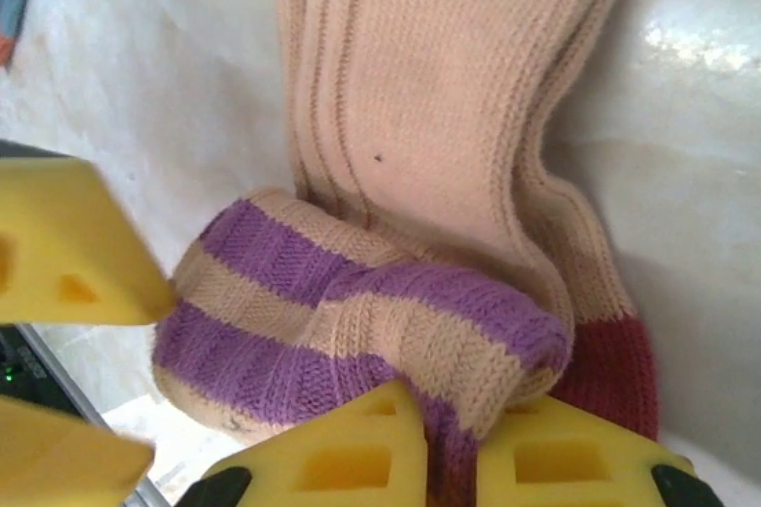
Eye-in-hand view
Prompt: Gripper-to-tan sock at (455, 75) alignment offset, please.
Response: 0.002 meters to the right; 0.053 meters up.

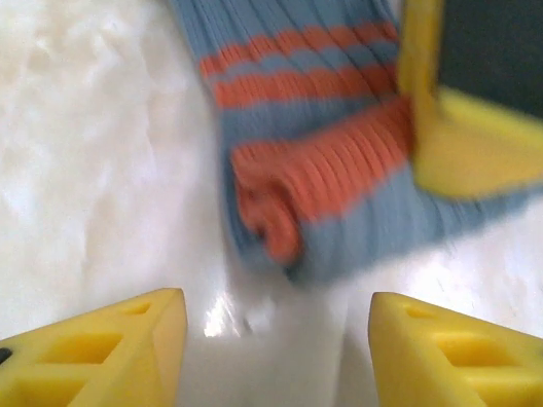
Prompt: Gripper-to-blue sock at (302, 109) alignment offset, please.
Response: 0.007 meters to the right; 0.036 meters up.

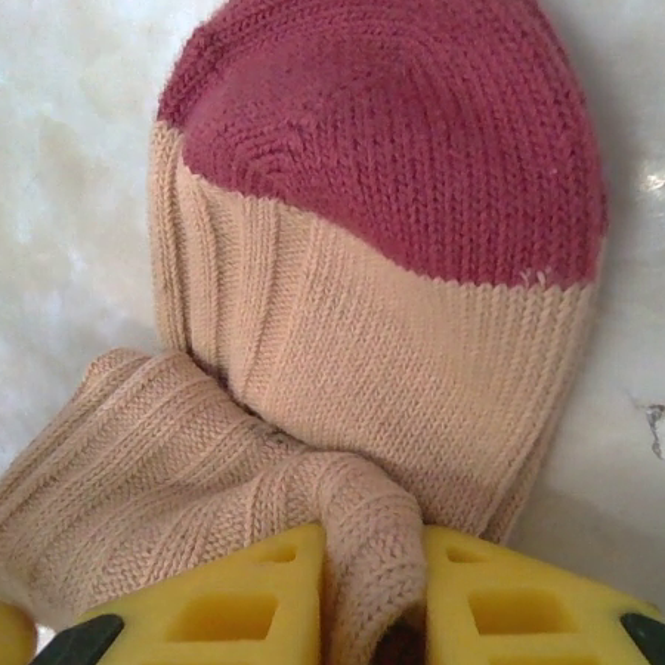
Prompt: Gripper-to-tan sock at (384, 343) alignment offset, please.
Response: 0.002 meters to the right; 0.033 meters up.

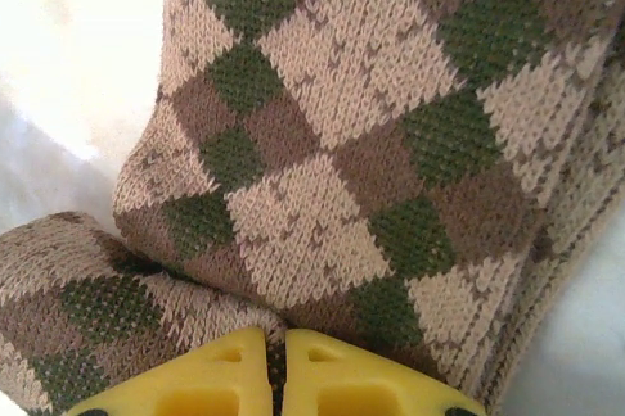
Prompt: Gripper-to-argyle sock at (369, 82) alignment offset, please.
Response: 0.015 meters to the right; 0.050 meters up.

